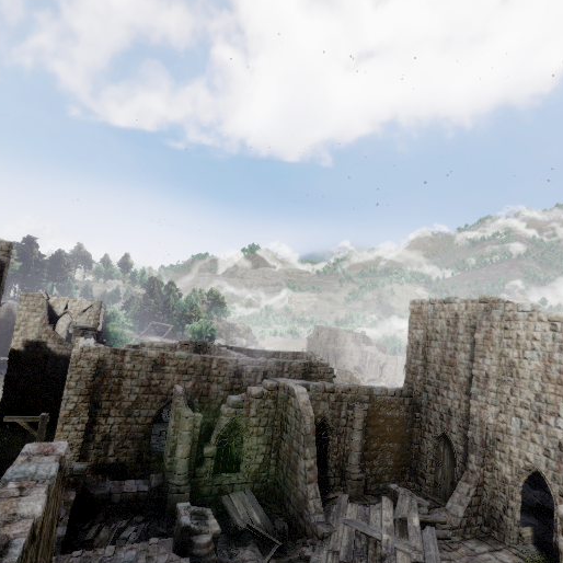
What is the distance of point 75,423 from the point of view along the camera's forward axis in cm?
1732

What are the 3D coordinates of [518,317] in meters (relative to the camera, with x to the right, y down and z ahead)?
(12.07, 1.90, 18.26)

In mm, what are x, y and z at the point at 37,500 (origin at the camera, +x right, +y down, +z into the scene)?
(-3627, 3262, 4957)

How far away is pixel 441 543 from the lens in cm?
1595

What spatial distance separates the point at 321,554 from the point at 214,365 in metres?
11.2

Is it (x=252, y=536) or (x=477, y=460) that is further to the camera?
(x=477, y=460)

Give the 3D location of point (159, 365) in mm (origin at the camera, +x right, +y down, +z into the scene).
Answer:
(-7065, 4897, 19761)

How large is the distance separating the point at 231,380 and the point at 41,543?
1602 centimetres

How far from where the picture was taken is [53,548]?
8.62m

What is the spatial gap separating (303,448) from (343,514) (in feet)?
10.1

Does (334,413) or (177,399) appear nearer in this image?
(177,399)

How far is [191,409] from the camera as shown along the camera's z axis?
17426mm

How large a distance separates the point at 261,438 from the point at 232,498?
3.16 m

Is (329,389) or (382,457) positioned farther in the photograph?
(382,457)

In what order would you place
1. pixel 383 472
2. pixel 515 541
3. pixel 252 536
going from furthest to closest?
pixel 383 472
pixel 515 541
pixel 252 536

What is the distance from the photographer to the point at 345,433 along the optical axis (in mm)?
20234

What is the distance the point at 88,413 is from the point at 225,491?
26.7 feet

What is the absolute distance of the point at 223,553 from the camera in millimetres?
13029

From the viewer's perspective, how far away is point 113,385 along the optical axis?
1855 centimetres

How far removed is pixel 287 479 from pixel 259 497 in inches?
96.0

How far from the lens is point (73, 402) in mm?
17392

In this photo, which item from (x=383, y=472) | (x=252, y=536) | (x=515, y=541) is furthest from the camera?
(x=383, y=472)

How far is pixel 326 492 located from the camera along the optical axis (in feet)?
59.9
